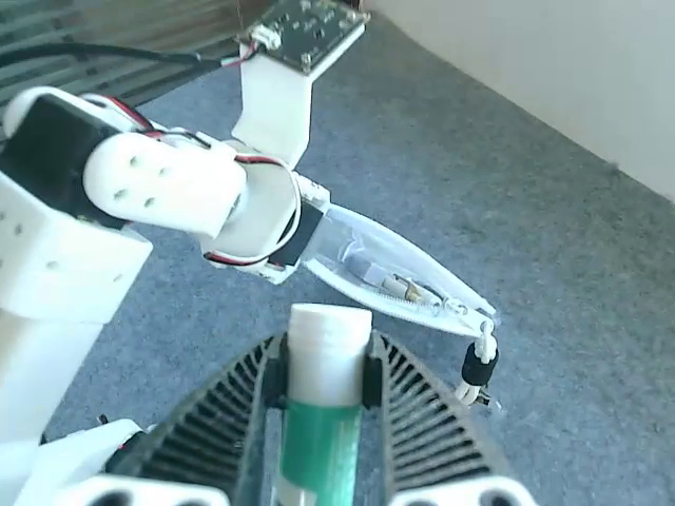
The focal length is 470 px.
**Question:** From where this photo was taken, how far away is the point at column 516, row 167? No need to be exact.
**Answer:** Somewhere near 21 inches.

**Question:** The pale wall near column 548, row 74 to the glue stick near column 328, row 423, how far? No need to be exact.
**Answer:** Approximately 22 inches.

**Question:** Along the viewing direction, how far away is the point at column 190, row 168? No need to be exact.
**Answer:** The depth is 6 inches.

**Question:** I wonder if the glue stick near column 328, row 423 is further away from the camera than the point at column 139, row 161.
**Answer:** no

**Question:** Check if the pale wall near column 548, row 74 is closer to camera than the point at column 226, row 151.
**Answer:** no

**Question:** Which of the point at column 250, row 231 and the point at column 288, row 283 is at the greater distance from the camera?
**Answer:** The point at column 288, row 283 is further away.

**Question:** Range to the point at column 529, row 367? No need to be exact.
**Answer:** Around 16 inches.

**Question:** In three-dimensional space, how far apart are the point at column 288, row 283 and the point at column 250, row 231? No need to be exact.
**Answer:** About 11 inches apart.

